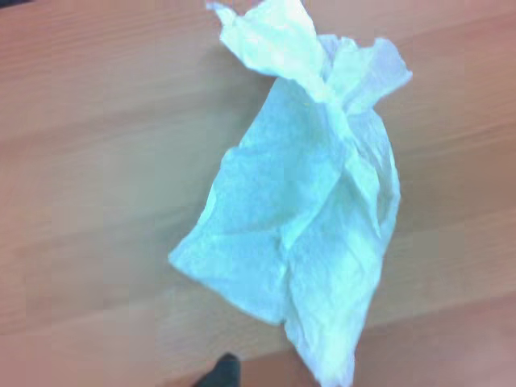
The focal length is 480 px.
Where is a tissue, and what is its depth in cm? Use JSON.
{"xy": [306, 210], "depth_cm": 24.5}
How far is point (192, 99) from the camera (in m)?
0.26
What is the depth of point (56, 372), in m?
0.24
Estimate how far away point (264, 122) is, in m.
0.25
